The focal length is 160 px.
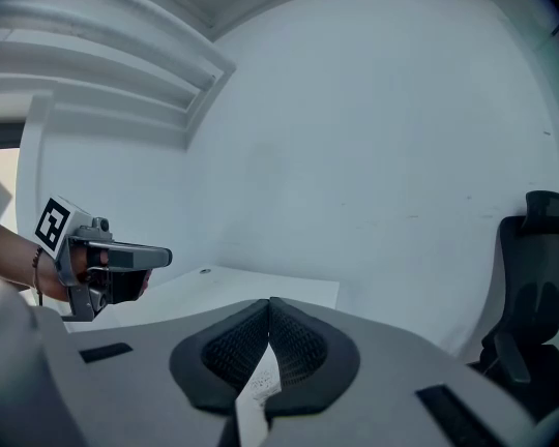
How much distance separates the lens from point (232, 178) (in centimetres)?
84.2

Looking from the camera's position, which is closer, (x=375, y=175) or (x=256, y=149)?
(x=375, y=175)

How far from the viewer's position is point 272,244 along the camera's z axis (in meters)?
0.796

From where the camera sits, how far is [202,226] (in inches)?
39.59

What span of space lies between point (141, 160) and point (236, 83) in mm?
751

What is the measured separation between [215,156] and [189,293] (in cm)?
77.2

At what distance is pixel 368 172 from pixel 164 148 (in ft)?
3.957

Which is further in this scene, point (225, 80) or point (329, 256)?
point (225, 80)

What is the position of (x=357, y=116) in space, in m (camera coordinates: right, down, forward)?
(0.331, -0.446, 0.542)

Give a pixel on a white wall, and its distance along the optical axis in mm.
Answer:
[378,145], 534 mm

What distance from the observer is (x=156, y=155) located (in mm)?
802

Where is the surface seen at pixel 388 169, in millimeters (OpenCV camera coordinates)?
(434, -214, 534)

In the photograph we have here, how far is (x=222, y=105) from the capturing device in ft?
2.635

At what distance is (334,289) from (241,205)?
61.6 cm

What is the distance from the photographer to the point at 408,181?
508 mm

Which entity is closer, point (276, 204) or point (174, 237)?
point (276, 204)

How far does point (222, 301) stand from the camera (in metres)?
0.553

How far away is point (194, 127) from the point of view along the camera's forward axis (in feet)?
3.045
